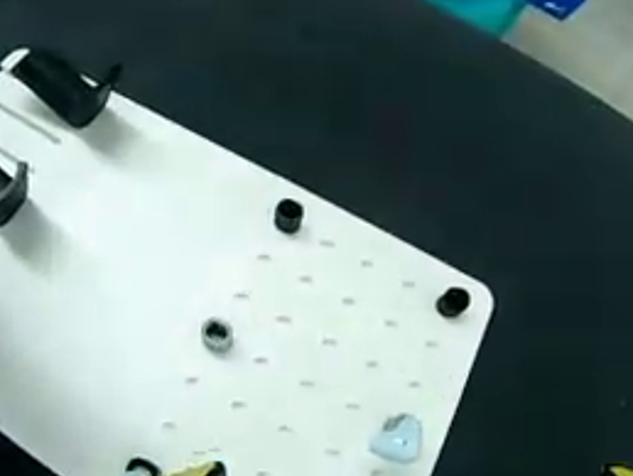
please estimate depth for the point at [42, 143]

around 23.0 cm

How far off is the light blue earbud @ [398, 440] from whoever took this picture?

around 16.1 cm

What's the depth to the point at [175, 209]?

around 22.4 cm

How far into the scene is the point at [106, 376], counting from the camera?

around 18.7 cm

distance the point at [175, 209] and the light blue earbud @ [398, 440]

around 13.5 cm

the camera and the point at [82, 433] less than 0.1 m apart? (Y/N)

N

